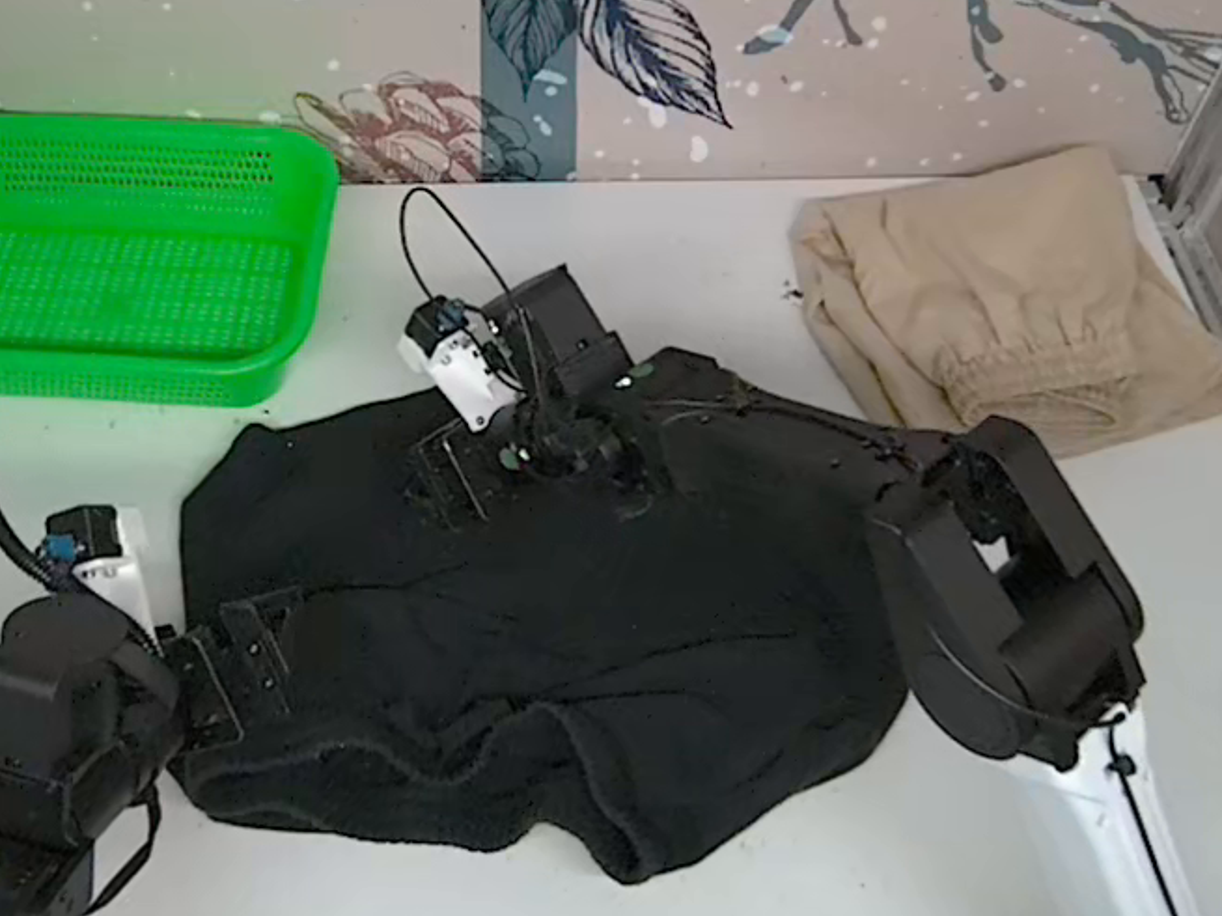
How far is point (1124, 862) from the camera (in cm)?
61.2
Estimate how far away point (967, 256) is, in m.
1.13
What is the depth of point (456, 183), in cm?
126.1
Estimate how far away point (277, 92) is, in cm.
119.1
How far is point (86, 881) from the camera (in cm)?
62.0
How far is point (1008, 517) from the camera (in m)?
0.64
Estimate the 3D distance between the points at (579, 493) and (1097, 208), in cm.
56.0
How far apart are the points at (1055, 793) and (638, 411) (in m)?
0.28
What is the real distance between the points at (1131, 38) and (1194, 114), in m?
0.11
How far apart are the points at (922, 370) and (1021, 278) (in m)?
0.13
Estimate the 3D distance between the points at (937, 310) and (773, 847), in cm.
45.8
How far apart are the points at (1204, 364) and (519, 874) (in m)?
0.68
